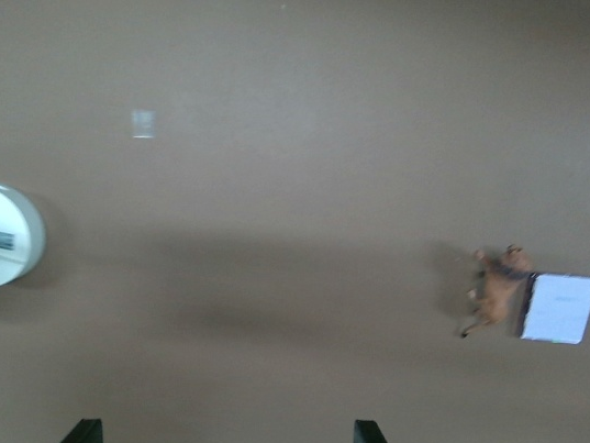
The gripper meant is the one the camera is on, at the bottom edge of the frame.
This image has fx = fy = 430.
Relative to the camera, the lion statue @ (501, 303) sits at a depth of 48.9 centimetres.
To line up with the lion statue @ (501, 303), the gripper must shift right.
